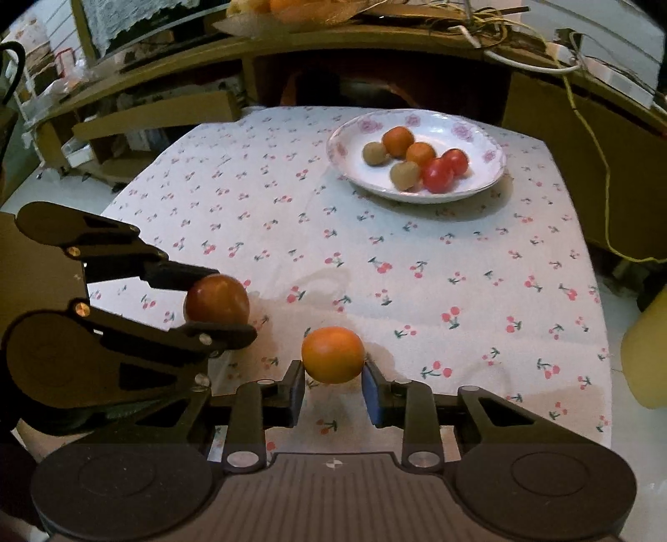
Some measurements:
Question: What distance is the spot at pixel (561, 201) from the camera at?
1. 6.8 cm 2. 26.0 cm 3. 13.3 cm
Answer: 2. 26.0 cm

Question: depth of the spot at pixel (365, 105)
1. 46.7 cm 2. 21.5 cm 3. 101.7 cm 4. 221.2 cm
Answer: 1. 46.7 cm

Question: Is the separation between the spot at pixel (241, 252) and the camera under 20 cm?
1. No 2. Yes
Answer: 1. No

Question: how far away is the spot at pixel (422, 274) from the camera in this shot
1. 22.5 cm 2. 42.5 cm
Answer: 1. 22.5 cm

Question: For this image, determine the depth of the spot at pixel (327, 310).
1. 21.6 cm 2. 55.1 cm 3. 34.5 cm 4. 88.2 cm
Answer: 1. 21.6 cm

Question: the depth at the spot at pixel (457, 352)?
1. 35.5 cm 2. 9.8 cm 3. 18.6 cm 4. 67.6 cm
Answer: 3. 18.6 cm

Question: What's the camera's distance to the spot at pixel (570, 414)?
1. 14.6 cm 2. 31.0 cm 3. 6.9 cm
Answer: 1. 14.6 cm

